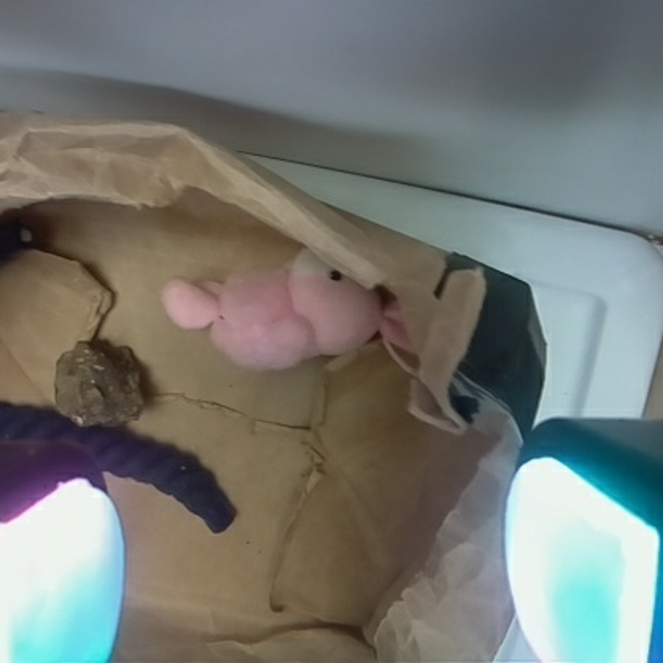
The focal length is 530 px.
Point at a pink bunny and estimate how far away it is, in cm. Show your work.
Position in the image: (272, 320)
Edges: (277, 269), (292, 365)
Span in pixels = sqrt((292 - 277)**2 + (365 - 269)**2) = 97 px
Physical span ~ 3.4 cm
Distance = focal length * physical span / span in pixels = 530 * 3.4 / 97 = 18.6 cm
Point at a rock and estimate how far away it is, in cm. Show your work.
Position in the image: (96, 372)
Edges: (56, 383), (140, 383)
Span in pixels = 140 - 56 = 84 px
Physical span ~ 3.2 cm
Distance = focal length * physical span / span in pixels = 530 * 3.2 / 84 = 20.2 cm
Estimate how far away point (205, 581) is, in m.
0.227
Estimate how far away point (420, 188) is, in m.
0.195
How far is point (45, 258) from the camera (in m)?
0.213
